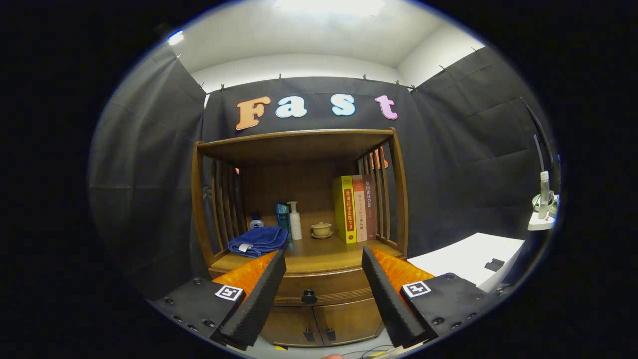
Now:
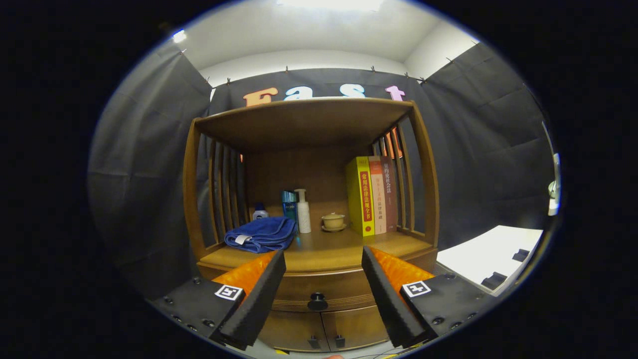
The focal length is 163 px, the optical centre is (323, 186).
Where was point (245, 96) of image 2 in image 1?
[239, 105]
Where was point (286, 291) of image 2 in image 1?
[282, 289]
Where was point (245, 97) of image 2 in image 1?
[239, 106]
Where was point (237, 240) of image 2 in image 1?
[240, 248]
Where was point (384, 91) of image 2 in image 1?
[373, 101]
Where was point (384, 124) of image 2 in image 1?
[367, 146]
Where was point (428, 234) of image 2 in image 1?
[400, 243]
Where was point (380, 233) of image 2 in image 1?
[361, 241]
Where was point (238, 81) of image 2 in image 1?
[232, 87]
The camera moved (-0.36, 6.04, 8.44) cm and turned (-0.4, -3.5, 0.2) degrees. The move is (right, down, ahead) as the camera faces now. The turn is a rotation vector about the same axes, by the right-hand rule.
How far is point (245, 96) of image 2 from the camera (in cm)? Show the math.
In image 1: (239, 105)
Lens distortion: too large to triangulate
Depth by eye ≈ 114.8 cm
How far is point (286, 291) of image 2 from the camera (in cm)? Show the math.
In image 1: (282, 289)
Lens distortion: too large to triangulate
Depth by eye ≈ 27.4 cm
